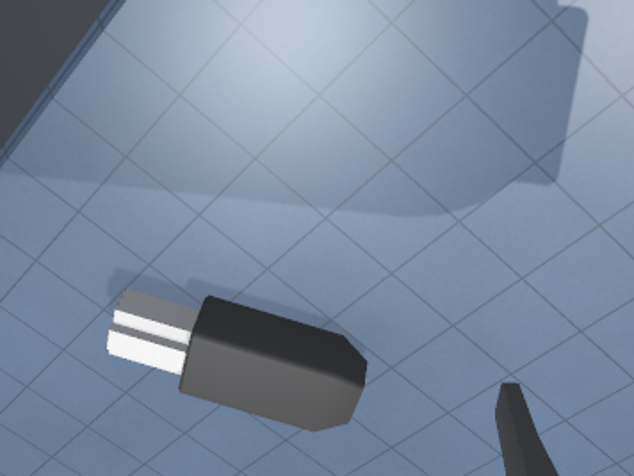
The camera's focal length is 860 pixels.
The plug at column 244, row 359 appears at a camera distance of 155 mm.
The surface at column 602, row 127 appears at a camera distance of 135 mm.
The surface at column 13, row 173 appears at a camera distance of 155 mm.
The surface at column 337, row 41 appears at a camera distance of 133 mm.
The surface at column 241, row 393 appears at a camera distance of 160 mm.
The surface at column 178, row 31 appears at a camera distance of 135 mm.
